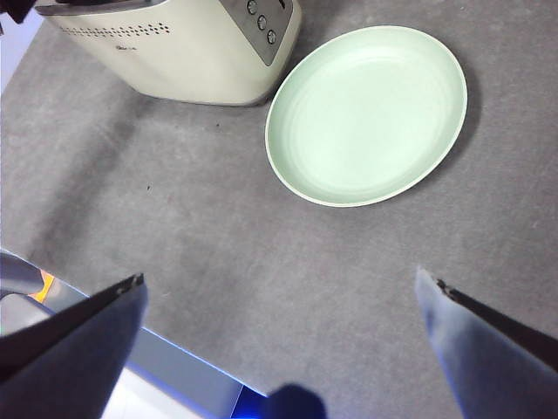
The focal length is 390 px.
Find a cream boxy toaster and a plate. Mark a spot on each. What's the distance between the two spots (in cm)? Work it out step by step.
Cream boxy toaster: at (200, 51), depth ≈ 38.1 cm
Plate: at (367, 115), depth ≈ 38.6 cm
Gap in the image plane ≈ 17.3 cm
Depth gap = 38.6 − 38.1 = 0.5 cm
Straight-line distance = √(gap in the image plane² + depth gap²) = √(17.3² + 0.5²) = 17.3 cm
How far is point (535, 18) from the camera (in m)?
0.366
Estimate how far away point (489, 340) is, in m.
0.096
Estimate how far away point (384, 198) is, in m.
0.345
